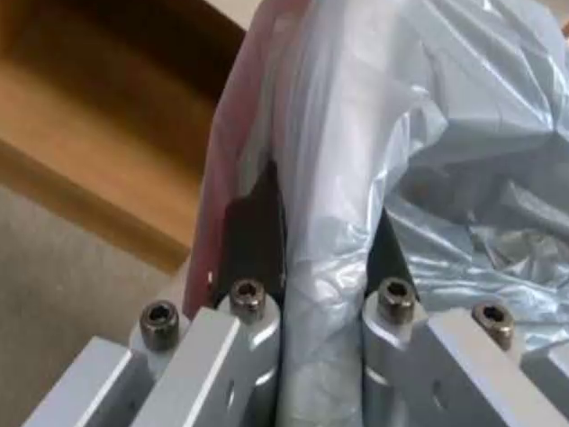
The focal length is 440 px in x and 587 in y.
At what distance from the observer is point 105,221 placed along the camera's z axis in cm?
45.7

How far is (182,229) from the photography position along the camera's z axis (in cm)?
47.0

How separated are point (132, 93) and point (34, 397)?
27.0 centimetres

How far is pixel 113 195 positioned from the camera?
0.437 m

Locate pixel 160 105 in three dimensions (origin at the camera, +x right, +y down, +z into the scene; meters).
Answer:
(-0.154, -0.100, 0.534)

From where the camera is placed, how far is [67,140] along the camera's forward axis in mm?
434

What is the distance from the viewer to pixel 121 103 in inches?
19.67

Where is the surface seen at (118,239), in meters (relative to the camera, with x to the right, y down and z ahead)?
(-0.181, 0.021, 0.472)

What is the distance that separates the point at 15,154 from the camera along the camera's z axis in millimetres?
399

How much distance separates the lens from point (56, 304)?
426 millimetres

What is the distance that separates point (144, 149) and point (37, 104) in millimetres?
114

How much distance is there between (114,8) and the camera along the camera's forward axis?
22.18 inches

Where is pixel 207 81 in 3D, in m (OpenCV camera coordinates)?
(-0.108, -0.139, 0.607)

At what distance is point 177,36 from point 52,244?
0.935ft

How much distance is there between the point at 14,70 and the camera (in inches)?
17.00

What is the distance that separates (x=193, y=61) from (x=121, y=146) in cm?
18.2

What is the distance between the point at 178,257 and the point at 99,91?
0.171 metres

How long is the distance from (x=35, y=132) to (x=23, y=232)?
7.9 cm
